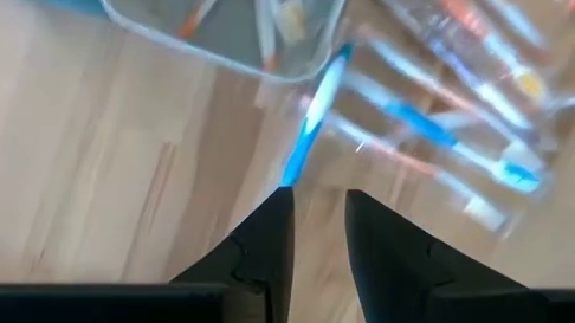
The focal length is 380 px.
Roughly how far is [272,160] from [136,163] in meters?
0.104

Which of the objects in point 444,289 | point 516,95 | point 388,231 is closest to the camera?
point 444,289

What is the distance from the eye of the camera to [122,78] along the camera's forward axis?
0.935ft

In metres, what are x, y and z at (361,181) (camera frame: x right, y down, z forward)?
(0.057, 0.015, 0.300)

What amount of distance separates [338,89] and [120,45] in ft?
0.552

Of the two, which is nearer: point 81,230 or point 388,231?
point 388,231

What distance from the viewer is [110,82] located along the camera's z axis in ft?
0.934

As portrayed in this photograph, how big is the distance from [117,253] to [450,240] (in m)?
0.259

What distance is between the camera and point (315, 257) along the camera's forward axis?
30.2 cm

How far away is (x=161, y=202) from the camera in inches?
11.54

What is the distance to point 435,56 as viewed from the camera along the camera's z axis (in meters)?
0.288

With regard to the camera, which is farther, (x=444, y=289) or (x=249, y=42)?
(x=249, y=42)

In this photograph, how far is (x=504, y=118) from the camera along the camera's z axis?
0.925 ft

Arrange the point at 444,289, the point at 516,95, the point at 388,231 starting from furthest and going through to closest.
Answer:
1. the point at 516,95
2. the point at 388,231
3. the point at 444,289

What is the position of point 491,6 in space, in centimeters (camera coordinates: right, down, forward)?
(16.1, -12.2, 29.5)

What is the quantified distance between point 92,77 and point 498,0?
0.318 meters

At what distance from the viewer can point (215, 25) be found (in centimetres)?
28.0

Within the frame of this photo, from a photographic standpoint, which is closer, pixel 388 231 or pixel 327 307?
pixel 388 231

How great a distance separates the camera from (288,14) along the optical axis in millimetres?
272

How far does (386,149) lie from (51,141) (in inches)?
10.00

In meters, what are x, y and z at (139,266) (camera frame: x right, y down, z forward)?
(-0.114, 0.081, 0.296)

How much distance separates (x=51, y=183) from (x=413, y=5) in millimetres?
308

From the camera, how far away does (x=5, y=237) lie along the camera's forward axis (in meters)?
0.289
